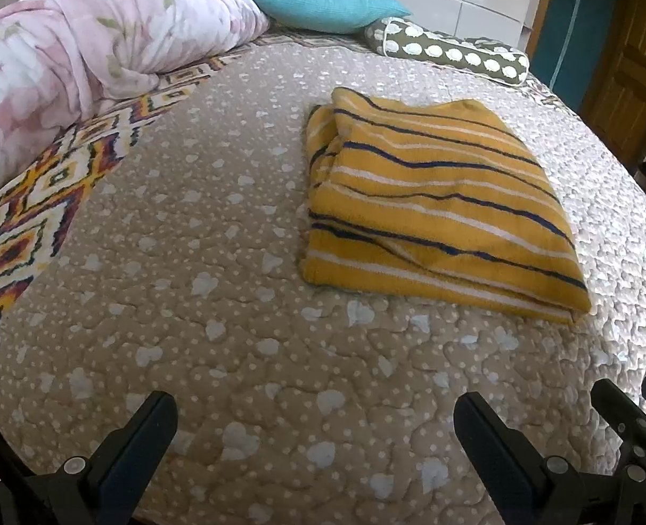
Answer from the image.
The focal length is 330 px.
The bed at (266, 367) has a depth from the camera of 6.3 in.
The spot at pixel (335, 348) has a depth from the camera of 6.8 in.
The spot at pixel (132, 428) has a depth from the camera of 2.9 in.
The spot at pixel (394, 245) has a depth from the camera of 7.7 in.
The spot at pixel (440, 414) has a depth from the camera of 5.9 in.
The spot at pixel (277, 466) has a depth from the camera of 5.0 in.
